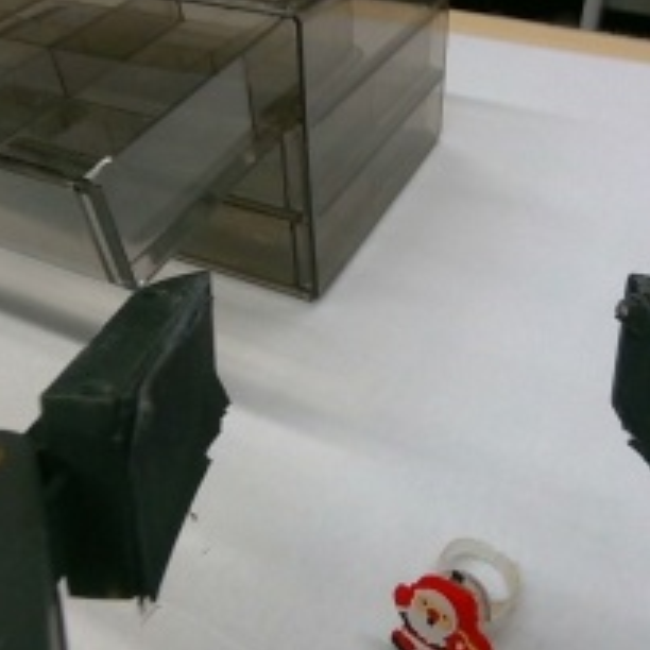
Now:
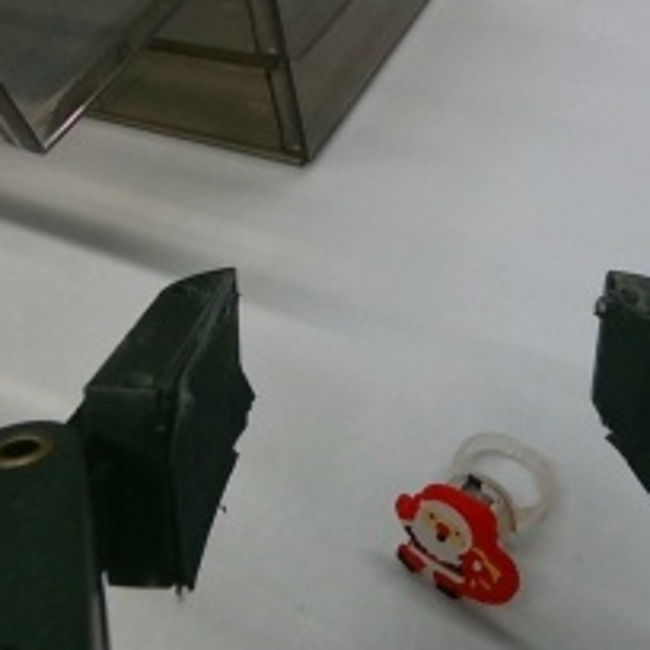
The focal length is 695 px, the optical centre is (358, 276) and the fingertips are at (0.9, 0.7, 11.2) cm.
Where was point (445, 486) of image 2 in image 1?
[437, 576]
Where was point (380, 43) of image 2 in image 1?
[379, 200]
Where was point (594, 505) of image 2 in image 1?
[552, 604]
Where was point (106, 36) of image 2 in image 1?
[191, 192]
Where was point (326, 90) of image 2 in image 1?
[336, 239]
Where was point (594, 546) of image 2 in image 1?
[552, 637]
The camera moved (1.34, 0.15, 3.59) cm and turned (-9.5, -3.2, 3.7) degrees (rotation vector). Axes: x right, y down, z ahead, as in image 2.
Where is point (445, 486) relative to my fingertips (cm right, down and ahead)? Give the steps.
Match in image 1: (437, 576)
Lens distortion: small
Without the rotation = (437, 576) rotated by (9.5, 3.2, -3.7) degrees = (486, 443)
Parallax in y = 443 − 486 = -43 px
Pixels from centre = 443 − 276 = 167 px
Depth = (focal length × move down − pixels from centre × move ahead) ÷ parallax = (695 × 0.15 − 167 × 3.59) ÷ (-43) = (104.25 − 599.53) ÷ (-43) = -495.28 ÷ (-43) = 11.5 cm
Right of the camera = (x − centre x) × depth ÷ focal length = (445 − 358) × 11.5 ÷ 695 = 1.4 cm
Down from the camera = (y − centre y) × depth ÷ focal length = (486 − 276) × 11.5 ÷ 695 = 3.5 cm
Offset = (right, down, depth) − fingertips = (1.4, 3.5, 11.5) − (0.9, 0.7, 11.2) = (0.5, 2.8, 0.3) cm
Between the fingers? no
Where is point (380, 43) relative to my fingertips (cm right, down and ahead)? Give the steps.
Match in image 1: (379, 200)
Lens distortion: small
Without the rotation = (379, 200) rotated by (9.5, 3.2, -3.7) degrees = (410, 77)
Parallax in y = 77 − 43 = 34 px
Pixels from centre = 77 − 276 = -199 px
Depth = (focal length × move down − pixels from centre × move ahead) ÷ parallax = (695 × 0.15 − (-199) × 3.59) ÷ 34 = (104.25 − (-714.41)) ÷ 34 = 818.66 ÷ 34 = 24.1 cm
Right of the camera = (x − centre x) × depth ÷ focal length = (380 − 358) × 24.1 ÷ 695 = 0.8 cm
Down from the camera = (y − centre y) × depth ÷ focal length = (43 − 276) × 24.1 ÷ 695 = -8.1 cm
Offset = (right, down, depth) − fingertips = (0.8, -8.1, 24.1) − (0.9, 0.7, 11.2) = (-0.1, -8.8, 12.9) cm
Between the fingers? no
